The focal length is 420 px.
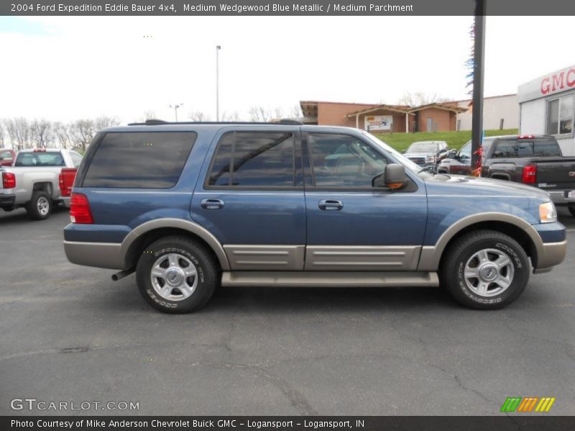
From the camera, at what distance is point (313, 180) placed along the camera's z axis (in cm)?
411

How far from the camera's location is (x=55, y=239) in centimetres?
834

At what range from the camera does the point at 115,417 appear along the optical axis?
261 centimetres

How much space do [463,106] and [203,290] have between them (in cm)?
5004

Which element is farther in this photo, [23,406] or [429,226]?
[429,226]

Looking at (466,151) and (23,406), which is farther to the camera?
(466,151)

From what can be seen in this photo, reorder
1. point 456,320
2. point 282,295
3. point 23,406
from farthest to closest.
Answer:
point 282,295
point 456,320
point 23,406

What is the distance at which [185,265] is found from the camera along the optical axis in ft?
13.9

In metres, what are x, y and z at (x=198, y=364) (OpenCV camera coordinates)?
(-0.68, 1.14, 3.22)

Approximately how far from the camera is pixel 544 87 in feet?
38.2

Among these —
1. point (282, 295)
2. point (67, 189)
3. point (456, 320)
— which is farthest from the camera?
point (67, 189)

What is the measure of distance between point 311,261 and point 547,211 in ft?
7.78

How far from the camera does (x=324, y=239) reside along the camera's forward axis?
4047 millimetres

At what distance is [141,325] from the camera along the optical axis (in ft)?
13.0

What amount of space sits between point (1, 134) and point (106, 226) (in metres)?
73.2

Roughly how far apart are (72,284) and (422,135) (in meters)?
36.8

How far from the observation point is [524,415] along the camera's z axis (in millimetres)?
2570

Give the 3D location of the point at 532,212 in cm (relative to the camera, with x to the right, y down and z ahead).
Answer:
(239, -3, 410)

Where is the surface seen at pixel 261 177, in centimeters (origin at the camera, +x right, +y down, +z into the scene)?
(-26, -38, 415)

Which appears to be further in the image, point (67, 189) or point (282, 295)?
point (67, 189)

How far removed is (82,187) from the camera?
13.8ft

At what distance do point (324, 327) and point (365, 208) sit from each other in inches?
46.2

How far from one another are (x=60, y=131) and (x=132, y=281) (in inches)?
2573
